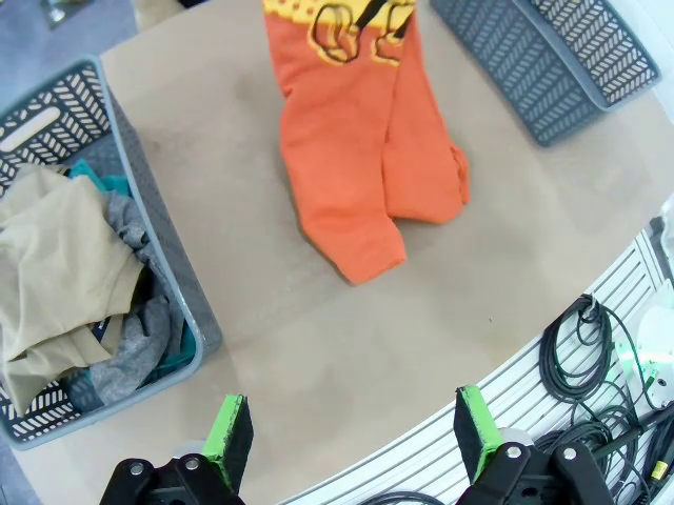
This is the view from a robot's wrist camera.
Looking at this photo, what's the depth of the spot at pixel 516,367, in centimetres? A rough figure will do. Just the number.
55
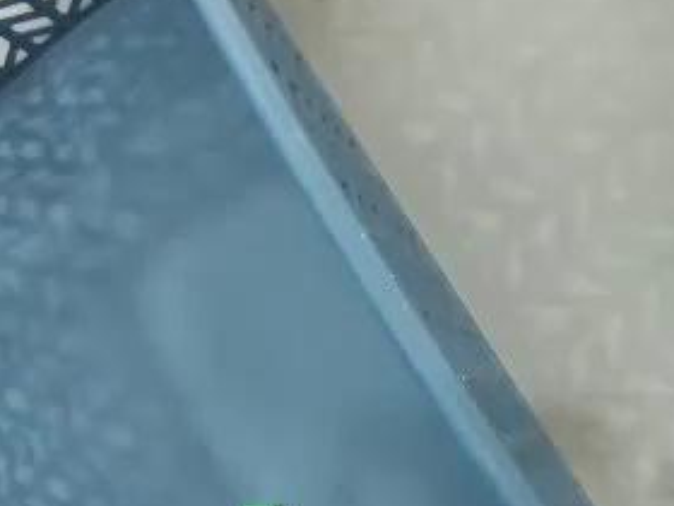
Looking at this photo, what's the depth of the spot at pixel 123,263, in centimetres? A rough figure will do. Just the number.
29
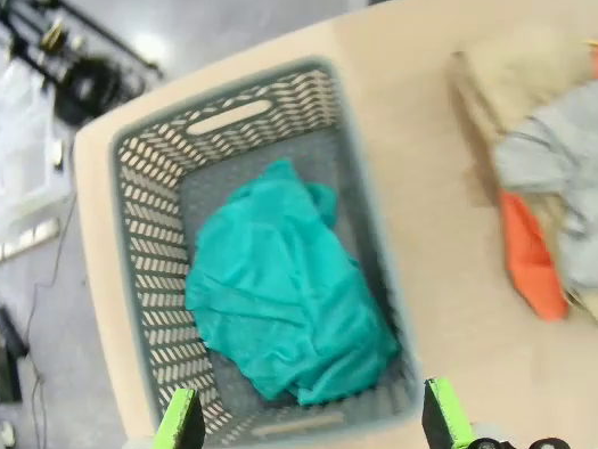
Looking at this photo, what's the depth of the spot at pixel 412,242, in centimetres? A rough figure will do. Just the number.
41
